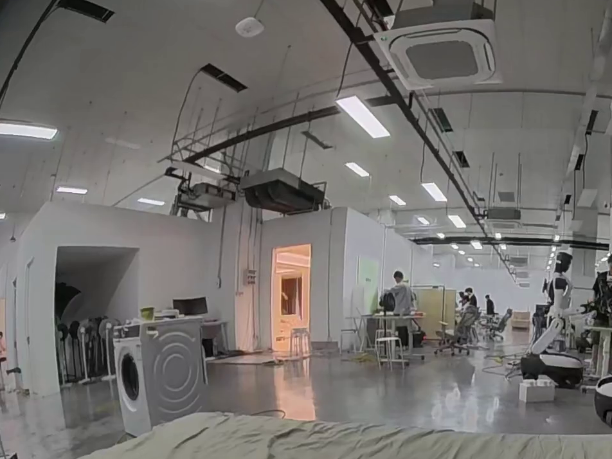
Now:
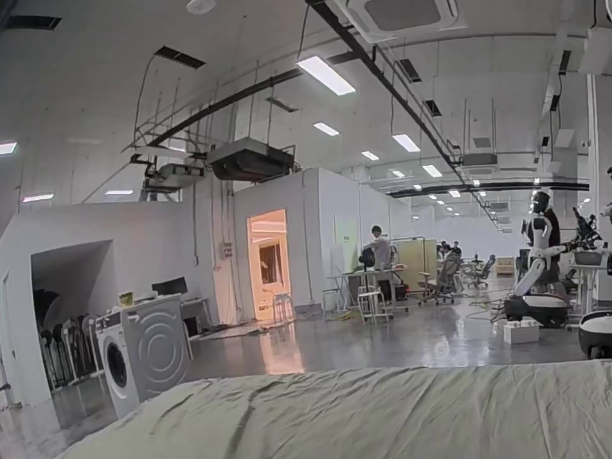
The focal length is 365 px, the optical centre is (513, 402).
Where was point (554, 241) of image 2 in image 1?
[572, 300]
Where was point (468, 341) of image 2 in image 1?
[481, 396]
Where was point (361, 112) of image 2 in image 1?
[393, 156]
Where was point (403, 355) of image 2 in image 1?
[415, 404]
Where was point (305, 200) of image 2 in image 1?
[330, 238]
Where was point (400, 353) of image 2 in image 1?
[413, 402]
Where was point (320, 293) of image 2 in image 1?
[338, 331]
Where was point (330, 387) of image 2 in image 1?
[354, 442]
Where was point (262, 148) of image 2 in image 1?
[294, 181]
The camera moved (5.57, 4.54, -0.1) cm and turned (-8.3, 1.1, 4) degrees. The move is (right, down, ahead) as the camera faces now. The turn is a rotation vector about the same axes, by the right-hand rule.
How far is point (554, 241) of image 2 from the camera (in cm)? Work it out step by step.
Same point in image 1: (572, 300)
Lens distortion: too large to triangulate
Depth by eye: about 374.1 cm
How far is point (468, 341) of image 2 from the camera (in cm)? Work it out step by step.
Same point in image 1: (481, 396)
Lens distortion: small
With the camera's turn undone = (481, 396) rotated by (8.3, -1.1, -4) degrees = (471, 345)
Disparity in y = 345 - 341 = 4 px, too small to triangulate
Depth by eye: about 368.9 cm
